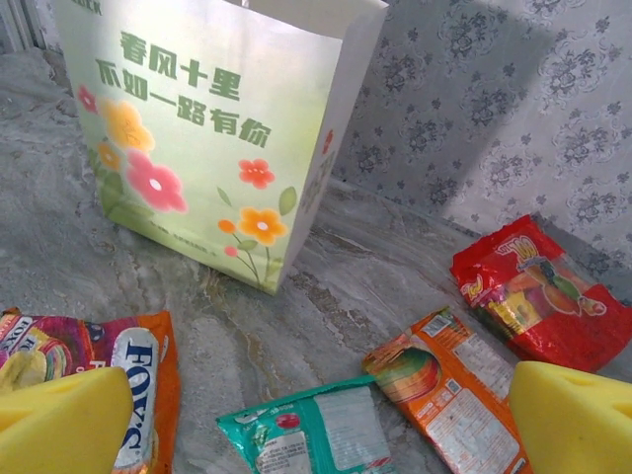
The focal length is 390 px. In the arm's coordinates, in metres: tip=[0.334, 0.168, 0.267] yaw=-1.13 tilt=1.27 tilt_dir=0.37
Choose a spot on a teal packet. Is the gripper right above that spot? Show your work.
Teal packet: at (306, 434)
Going straight down, the gripper lands: below the image
Gap right in the image ≈ 0.029 m
Gap up in the image ≈ 0.062 m
Image right, in the arm's axes = (cos(yaw), sin(yaw)) = (cos(-1.13), sin(-1.13)) = (0.427, -0.904)
Image up, in the arm's axes = (-sin(yaw), cos(yaw)) = (0.904, 0.427)
Move = gap right · image right + gap up · image up = 0.029 · (0.427, -0.904) + 0.062 · (0.904, 0.427) = (0.068, 0.000) m
Goal = tip + move = (0.334, 0.168) + (0.068, 0.000) = (0.402, 0.168) m
Distance to move = √(0.068² + 0.000²) = 0.068 m
Lined up (within 0.02 m)? 0.068 ≥ 0.02, so no
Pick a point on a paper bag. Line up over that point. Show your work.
Paper bag: at (197, 128)
Going straight down, the gripper lands: below the image
Gap right in the image ≈ -0.077 m
Gap up in the image ≈ 0.221 m
Image right, in the arm's axes = (cos(yaw), sin(yaw)) = (cos(-1.13), sin(-1.13)) = (0.427, -0.904)
Image up, in the arm's axes = (-sin(yaw), cos(yaw)) = (0.904, 0.427)
Move = gap right · image right + gap up · image up = -0.077 · (0.427, -0.904) + 0.221 · (0.904, 0.427) = (0.167, 0.164) m
Goal = tip + move = (0.334, 0.168) + (0.167, 0.164) = (0.501, 0.332) m
Distance to move = √(0.167² + 0.164²) = 0.234 m
Lined up before moving (within 0.02 m)? 0.234 ≥ 0.02, so no
